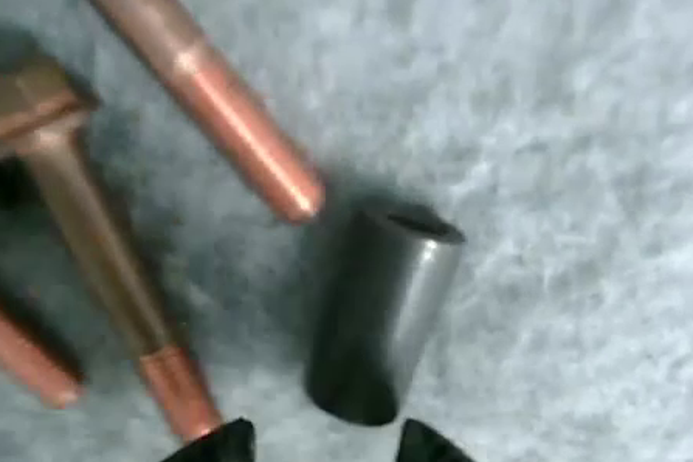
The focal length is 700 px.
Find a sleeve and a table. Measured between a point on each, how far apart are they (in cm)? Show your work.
Sleeve: pixel (380, 315), depth ~ 10.6 cm
Table: pixel (616, 172), depth ~ 10.9 cm
Offset in the image plane ~ 4.3 cm
Depth offset = 10.9 - 10.6 = 0.3 cm
Straight-line distance = sqrt(offset in the image plane**2 + depth offset**2) = sqrt(4.3**2 + 0.3**2) = 4.3 cm
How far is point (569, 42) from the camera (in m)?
0.10
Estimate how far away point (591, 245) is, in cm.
11.4
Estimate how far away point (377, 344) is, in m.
0.11
